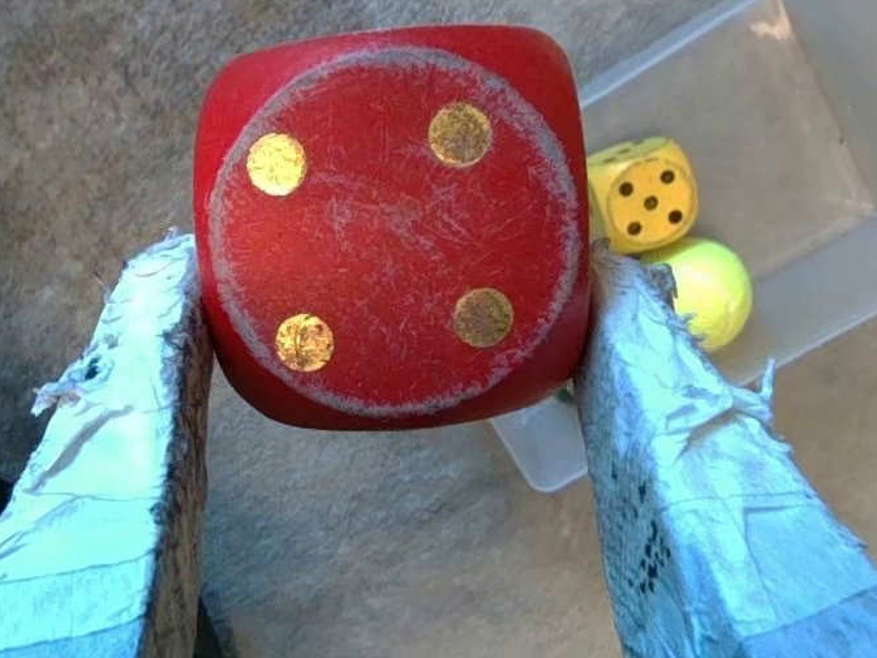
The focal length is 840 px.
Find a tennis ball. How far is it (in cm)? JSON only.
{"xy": [713, 279], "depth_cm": 44.2}
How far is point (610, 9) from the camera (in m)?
0.459
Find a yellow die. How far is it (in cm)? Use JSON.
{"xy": [644, 192], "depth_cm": 43.5}
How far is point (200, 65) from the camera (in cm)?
47.2
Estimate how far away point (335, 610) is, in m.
0.573
